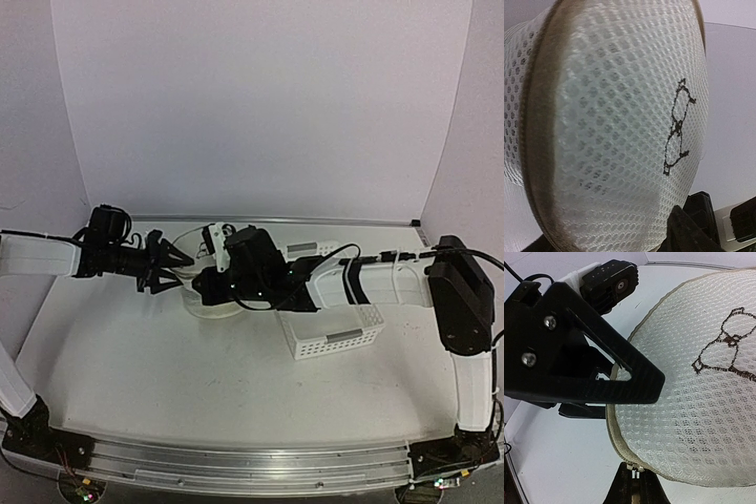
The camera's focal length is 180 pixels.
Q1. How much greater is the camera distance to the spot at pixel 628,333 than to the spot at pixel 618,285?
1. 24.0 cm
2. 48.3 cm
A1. 1.

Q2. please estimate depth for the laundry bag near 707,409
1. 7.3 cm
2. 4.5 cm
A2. 1.

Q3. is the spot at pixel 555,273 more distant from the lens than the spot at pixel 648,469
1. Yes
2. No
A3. 1.

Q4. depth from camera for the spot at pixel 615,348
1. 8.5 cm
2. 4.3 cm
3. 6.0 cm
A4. 1.

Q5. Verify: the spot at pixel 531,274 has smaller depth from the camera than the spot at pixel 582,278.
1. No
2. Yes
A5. 1.

